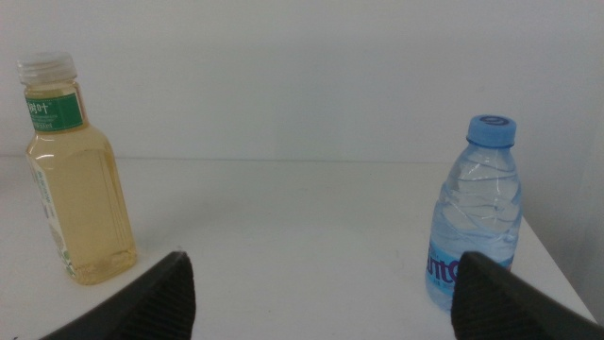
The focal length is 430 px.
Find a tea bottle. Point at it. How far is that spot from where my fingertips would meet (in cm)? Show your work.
Where the fingertips would meet: pixel (325, 282), depth ≈ 11.9 cm
Tea bottle: pixel (75, 179), depth ≈ 35.4 cm
Ahead = object depth − fingertip depth = 35.4 − 11.9 = 23.5 cm
Right of the fingertips ≈ -19.3 cm
Down from the fingertips ≈ -2.3 cm
Distance = √(ahead² + right² + down²) = √(23.5² + (-19.3)² + (-2.3)²) = 30.5 cm
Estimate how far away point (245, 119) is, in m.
0.64
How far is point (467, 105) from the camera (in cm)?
59.7
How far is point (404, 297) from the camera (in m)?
0.38
